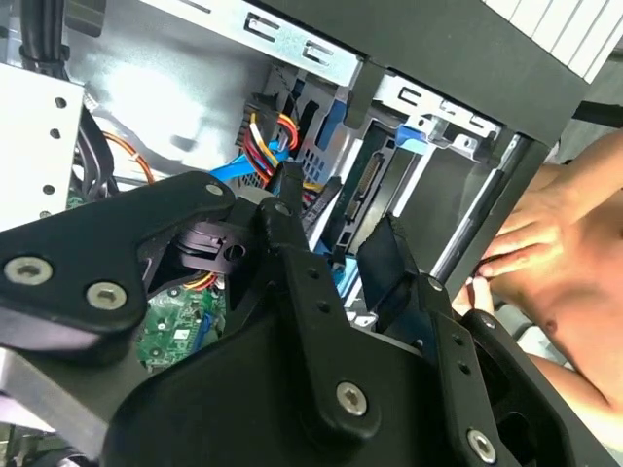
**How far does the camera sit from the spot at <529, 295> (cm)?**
About 77.5 cm

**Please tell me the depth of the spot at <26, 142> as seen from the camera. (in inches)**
About 4.7 in

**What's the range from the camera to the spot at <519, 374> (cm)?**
About 9.7 cm

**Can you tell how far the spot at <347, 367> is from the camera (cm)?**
About 6.8 cm

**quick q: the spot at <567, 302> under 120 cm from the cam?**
Yes

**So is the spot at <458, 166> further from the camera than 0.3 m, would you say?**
No

